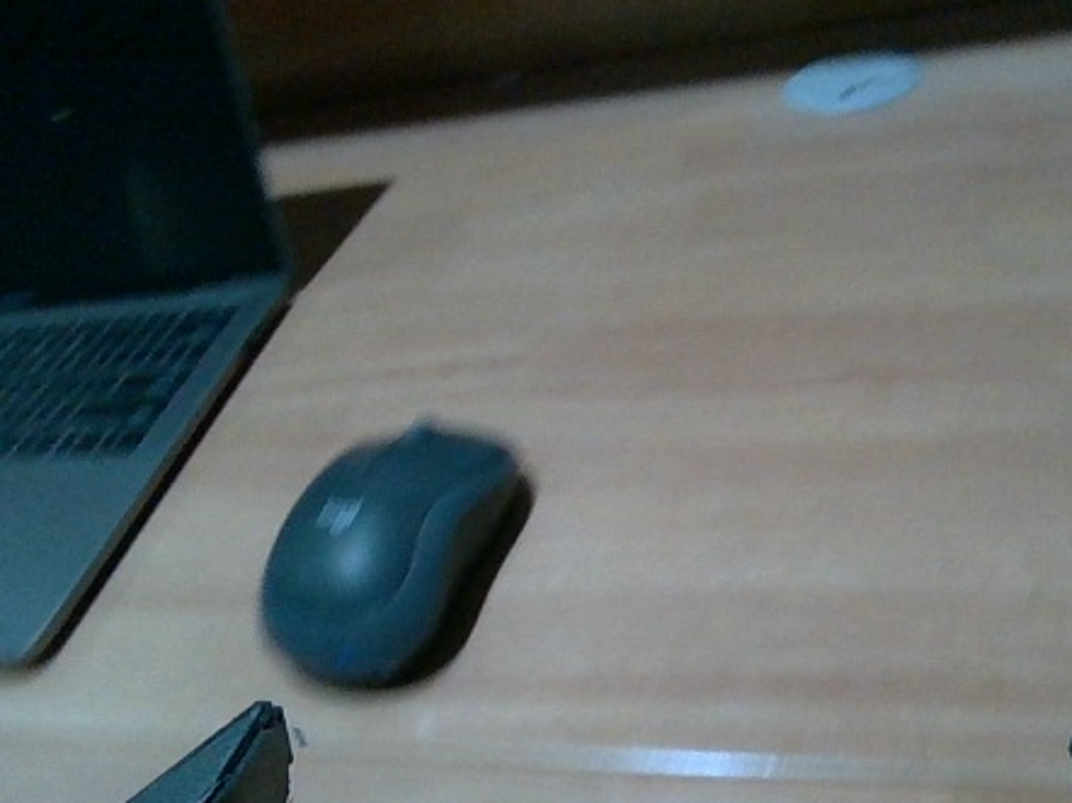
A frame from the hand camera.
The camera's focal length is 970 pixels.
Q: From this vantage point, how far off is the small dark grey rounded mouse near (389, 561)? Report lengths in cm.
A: The camera is 25.6 centimeters from the small dark grey rounded mouse near (389, 561).
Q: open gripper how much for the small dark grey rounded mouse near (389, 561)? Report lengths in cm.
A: Roughly 5.4 centimeters.
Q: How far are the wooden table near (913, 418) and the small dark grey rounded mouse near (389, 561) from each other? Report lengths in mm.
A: 179 millimeters or so.
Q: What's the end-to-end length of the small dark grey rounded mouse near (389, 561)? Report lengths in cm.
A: 8.6 centimeters end to end.
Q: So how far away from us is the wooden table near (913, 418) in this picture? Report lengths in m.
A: Roughly 0.321 meters from the viewpoint.
